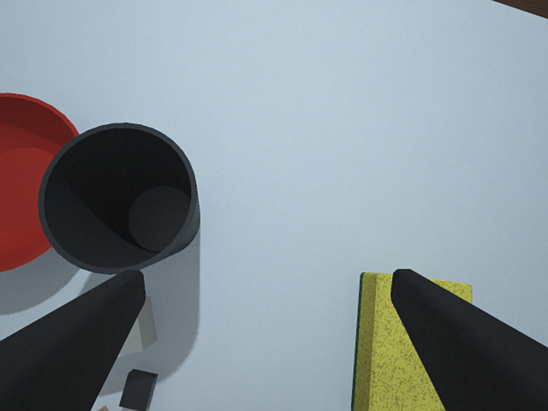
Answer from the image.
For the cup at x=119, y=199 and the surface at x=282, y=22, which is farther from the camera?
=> the surface at x=282, y=22
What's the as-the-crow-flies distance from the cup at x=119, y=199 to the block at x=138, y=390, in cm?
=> 13.0 centimetres
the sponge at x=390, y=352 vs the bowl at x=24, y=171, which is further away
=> the bowl
